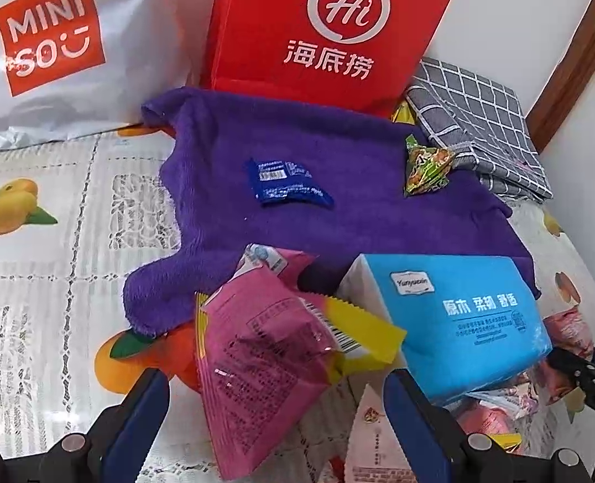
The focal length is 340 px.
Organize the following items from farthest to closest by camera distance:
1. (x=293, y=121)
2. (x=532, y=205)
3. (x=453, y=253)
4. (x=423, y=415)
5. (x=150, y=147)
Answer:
(x=532, y=205), (x=293, y=121), (x=453, y=253), (x=150, y=147), (x=423, y=415)

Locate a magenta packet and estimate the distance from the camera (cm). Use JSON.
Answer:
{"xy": [261, 365], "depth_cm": 13.9}

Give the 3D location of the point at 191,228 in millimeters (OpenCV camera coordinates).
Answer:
(-61, -8, 190)

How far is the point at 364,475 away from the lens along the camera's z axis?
0.396 ft

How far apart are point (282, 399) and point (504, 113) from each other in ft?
2.090

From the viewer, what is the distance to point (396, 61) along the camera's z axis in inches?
13.23

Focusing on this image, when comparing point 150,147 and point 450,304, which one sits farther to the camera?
point 150,147

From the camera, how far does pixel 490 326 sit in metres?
0.178

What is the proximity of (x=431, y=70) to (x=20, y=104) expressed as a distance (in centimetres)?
53.6

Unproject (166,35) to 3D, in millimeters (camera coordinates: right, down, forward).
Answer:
(-111, -189, 248)

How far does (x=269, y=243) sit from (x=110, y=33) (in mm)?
215

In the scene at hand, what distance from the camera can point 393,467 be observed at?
0.126 metres

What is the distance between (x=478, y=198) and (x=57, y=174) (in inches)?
16.89

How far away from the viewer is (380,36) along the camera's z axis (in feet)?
1.006

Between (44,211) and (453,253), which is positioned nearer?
(44,211)

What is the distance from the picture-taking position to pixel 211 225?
20.0 centimetres

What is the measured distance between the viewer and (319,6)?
26.8cm

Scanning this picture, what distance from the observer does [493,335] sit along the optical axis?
0.175 m
